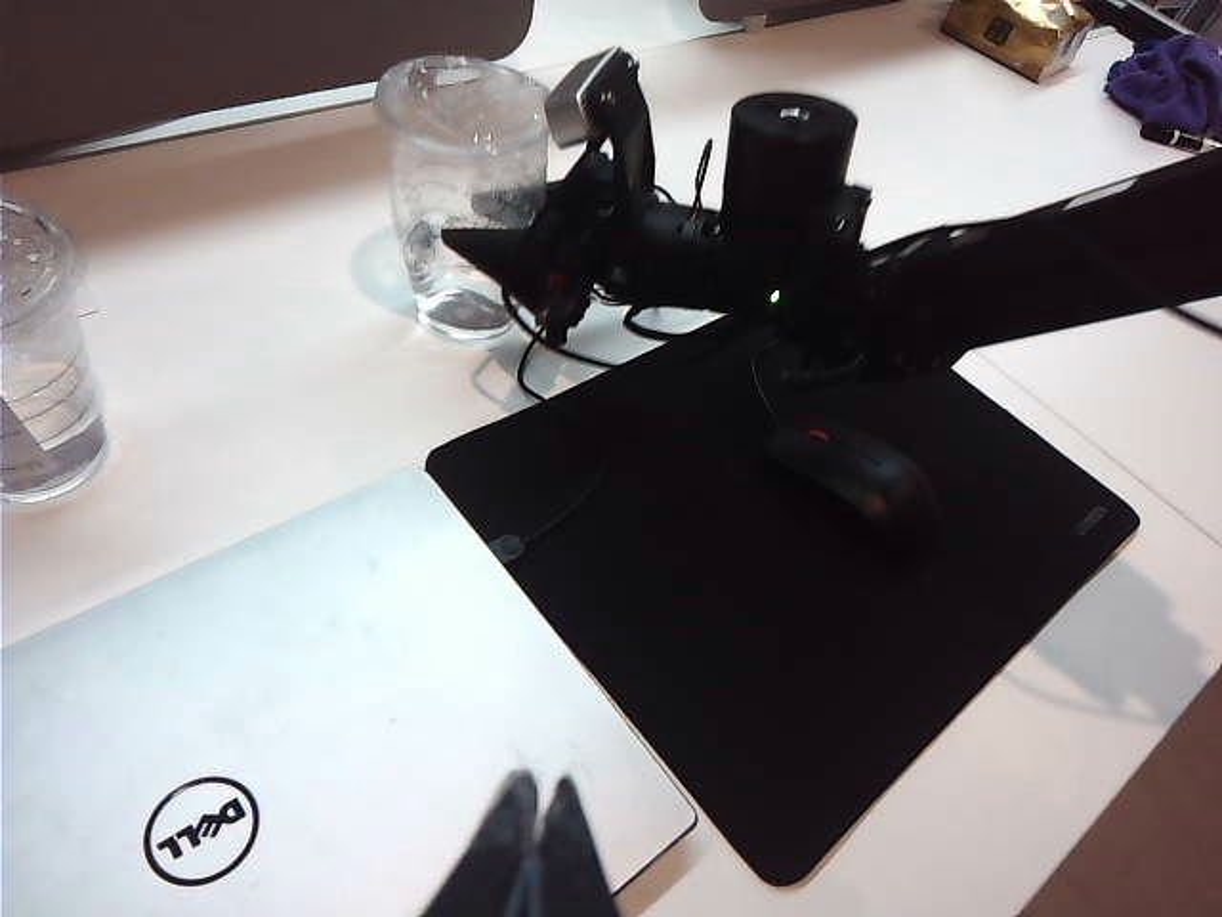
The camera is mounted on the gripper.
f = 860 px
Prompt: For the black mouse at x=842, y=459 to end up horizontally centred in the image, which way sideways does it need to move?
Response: Left.

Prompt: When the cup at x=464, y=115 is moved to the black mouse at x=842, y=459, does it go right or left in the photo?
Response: Right.

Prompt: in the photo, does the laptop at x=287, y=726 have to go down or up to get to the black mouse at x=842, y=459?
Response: Up.

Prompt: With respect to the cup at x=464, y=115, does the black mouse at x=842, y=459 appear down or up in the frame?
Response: Down.

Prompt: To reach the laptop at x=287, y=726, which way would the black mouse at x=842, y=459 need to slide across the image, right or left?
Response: Left.

